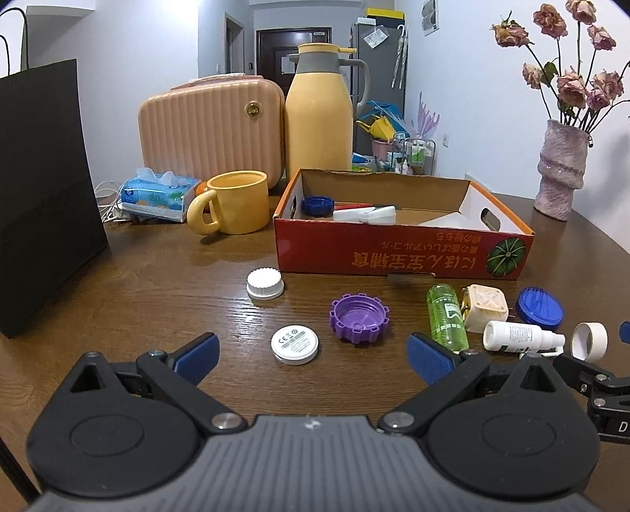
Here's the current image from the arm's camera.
Given the purple ridged cap at (359,319) and the white screw cap at (265,285), the object that is smaller in reality is the white screw cap.
In the frame, the white screw cap at (265,285) relative to the blue cap at (536,306) is on the left.
To get to the spot where the red cardboard box at (469,235) is, the purple ridged cap at (359,319) should go, by the camera's axes, 13.5 centimetres to the right, 8.4 centimetres up and 3.1 centimetres forward.
